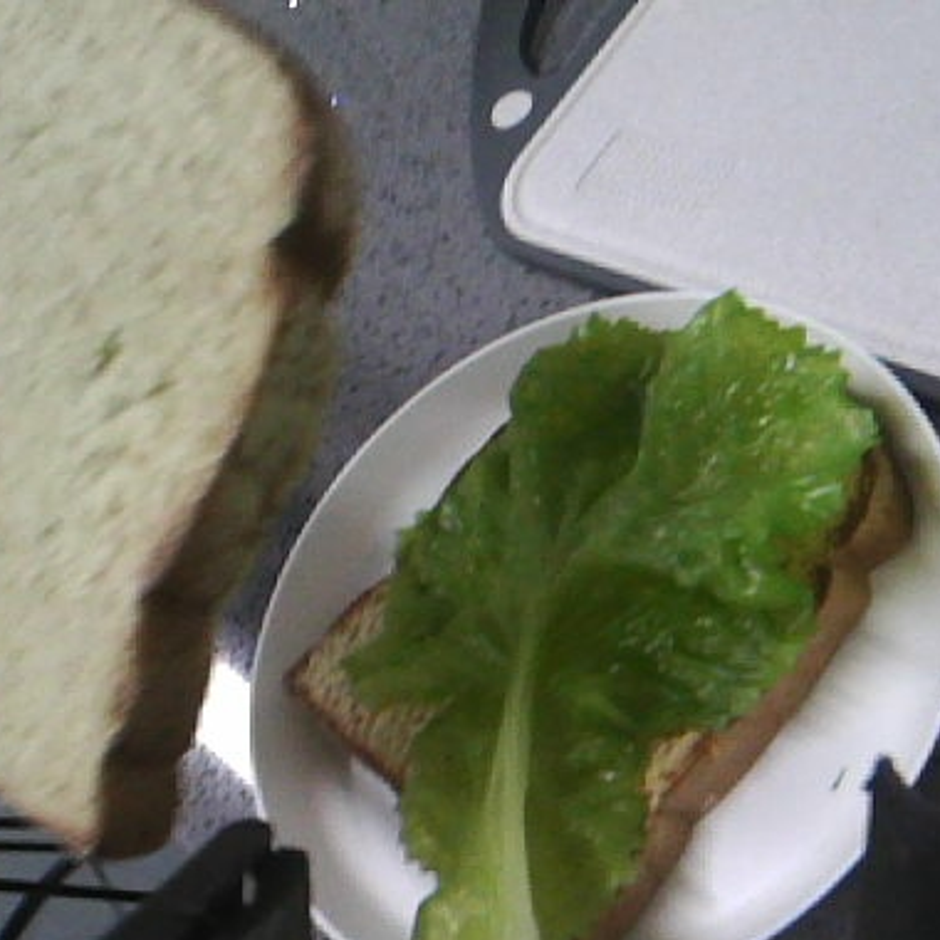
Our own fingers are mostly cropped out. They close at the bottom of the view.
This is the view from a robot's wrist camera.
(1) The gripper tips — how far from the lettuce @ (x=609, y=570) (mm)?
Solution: 140 millimeters
